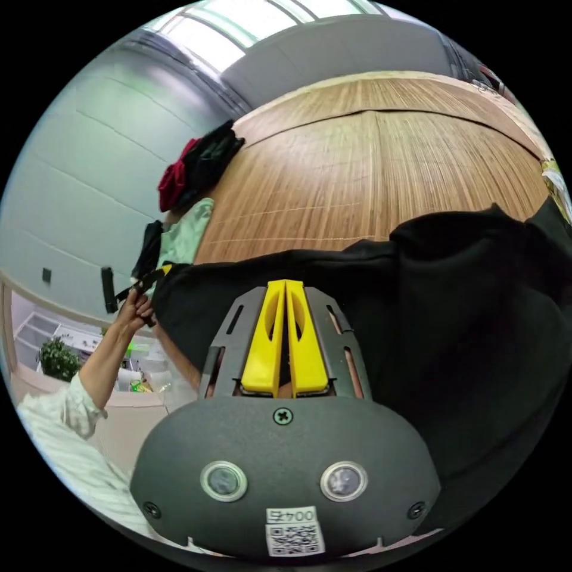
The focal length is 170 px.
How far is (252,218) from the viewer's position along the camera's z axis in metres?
0.364

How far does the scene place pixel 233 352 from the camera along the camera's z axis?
71mm

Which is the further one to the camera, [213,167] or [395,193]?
[213,167]

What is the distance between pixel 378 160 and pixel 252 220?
29.9 cm

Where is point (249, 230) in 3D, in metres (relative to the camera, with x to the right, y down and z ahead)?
(-0.077, -0.132, 0.355)

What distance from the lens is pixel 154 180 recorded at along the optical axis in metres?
1.148

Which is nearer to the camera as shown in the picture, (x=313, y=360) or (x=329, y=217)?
(x=313, y=360)

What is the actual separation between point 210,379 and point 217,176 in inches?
30.12

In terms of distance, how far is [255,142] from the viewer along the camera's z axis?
1.769 ft

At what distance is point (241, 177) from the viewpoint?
1.557 feet

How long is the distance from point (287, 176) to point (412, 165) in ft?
0.897

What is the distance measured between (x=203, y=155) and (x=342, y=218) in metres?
0.631

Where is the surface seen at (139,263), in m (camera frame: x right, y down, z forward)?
(-0.659, -0.119, 0.582)

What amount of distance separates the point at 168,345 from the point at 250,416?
52.4cm

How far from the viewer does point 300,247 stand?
271 millimetres

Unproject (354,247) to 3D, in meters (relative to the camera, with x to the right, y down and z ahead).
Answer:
(0.086, -0.052, 0.191)

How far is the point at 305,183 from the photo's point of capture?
1.012 ft

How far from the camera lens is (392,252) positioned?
15.6 cm

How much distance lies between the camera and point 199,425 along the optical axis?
0.040 metres

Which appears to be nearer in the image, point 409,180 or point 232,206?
point 409,180

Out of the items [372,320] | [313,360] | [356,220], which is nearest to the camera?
[313,360]

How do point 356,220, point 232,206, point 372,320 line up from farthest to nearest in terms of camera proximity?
1. point 232,206
2. point 356,220
3. point 372,320

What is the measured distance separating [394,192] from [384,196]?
20mm
